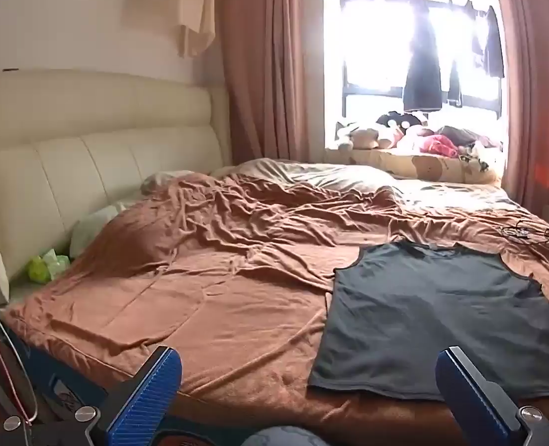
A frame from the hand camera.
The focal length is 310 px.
(1) In this picture, how far from the camera is the spot at pixel (100, 222), in metres? Number only.
Solution: 0.85
(2) For this image, determine the depth of the spot at pixel (490, 107). Give it in metres. Number only.
Solution: 2.03
(3) which of the spot at pixel (394, 285) and the spot at pixel (434, 396) does the camera see from farther away
Solution: spot at pixel (394, 285)
